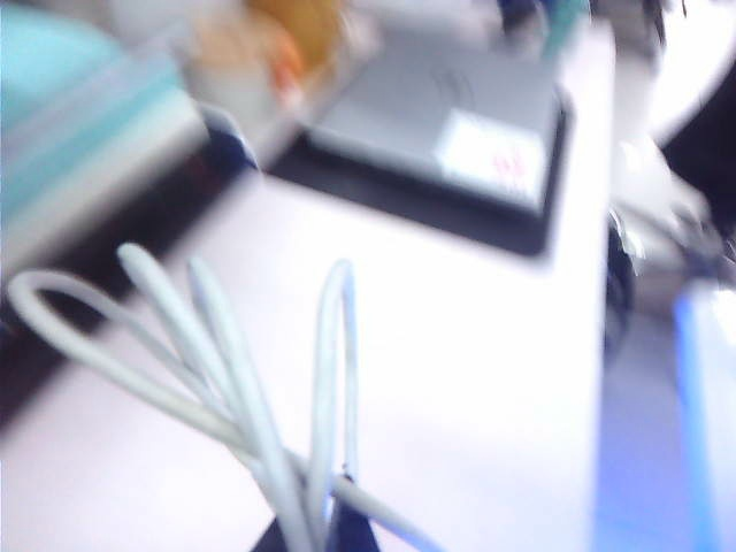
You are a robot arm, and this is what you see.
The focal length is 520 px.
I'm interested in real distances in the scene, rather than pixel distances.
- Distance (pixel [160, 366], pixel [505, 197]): 31.0 cm
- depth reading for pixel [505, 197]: 46.2 cm
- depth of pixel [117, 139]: 35.3 cm
